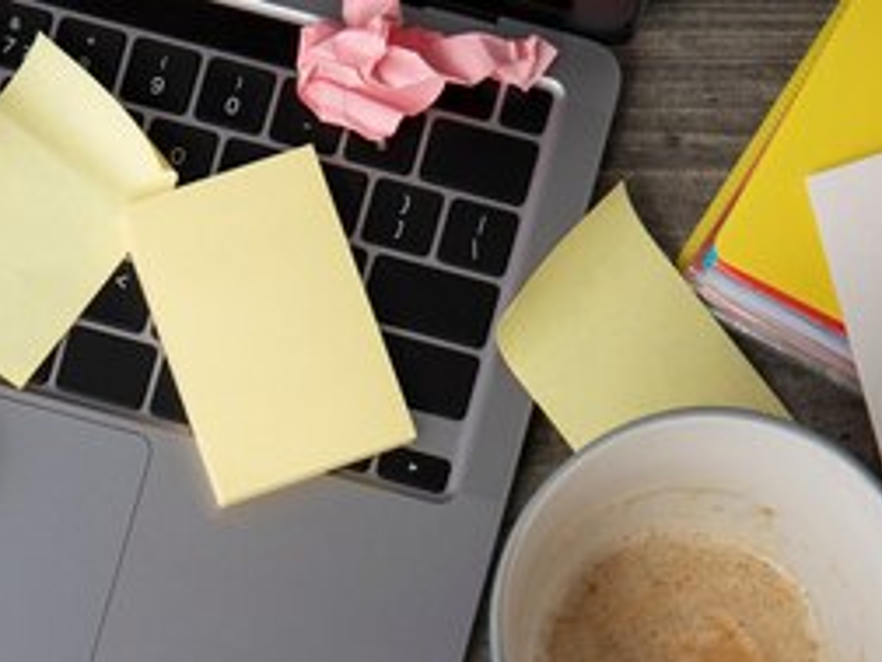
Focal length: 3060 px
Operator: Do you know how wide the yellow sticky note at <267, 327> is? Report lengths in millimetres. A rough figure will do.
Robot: 50
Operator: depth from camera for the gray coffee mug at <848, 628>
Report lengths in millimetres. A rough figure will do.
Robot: 696
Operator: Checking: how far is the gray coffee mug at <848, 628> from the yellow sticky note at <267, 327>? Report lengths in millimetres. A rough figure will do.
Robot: 156
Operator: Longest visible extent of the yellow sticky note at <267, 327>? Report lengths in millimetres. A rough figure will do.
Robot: 76
